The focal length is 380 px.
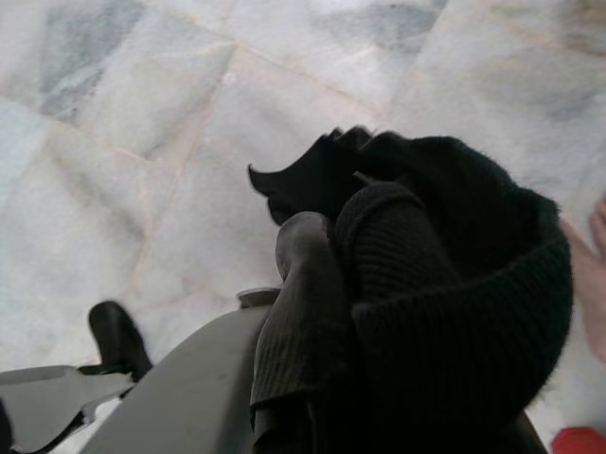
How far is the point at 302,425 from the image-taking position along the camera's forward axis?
6.9 centimetres

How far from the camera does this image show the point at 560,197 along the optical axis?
588mm

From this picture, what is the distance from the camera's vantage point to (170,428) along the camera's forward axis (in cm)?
10.9

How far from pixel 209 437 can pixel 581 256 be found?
656 mm

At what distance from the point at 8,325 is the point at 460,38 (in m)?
0.917

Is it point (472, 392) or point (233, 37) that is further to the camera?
point (233, 37)

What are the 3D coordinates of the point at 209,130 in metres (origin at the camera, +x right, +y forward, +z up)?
(-0.160, 0.647, 0.161)

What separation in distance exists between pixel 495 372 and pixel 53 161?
0.791 metres

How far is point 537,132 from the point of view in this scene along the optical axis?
593mm

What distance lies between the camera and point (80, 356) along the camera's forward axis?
2.171ft

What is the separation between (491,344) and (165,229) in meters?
0.644

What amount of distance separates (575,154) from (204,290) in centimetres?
62.5

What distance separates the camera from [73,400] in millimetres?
444

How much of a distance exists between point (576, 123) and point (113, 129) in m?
0.758

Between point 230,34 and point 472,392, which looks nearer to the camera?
point 472,392

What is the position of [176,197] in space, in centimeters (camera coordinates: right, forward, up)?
(-21.6, 64.9, 4.7)

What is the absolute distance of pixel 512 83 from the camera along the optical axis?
0.600m

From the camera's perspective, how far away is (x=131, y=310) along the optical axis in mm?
652

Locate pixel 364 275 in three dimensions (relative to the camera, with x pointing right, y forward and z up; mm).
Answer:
(11, 68, -9)

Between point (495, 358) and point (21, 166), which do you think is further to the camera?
point (21, 166)

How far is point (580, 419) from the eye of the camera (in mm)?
575
